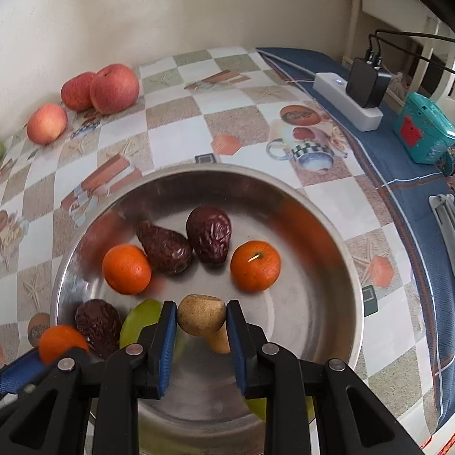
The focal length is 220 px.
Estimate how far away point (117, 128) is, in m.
0.255
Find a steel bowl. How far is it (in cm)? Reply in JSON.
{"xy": [200, 428], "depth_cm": 13.6}
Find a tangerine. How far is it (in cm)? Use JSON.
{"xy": [255, 263], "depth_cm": 14.9}
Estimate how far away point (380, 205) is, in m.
0.174
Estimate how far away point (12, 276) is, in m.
0.212
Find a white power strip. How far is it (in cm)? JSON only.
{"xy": [330, 85], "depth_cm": 22.1}
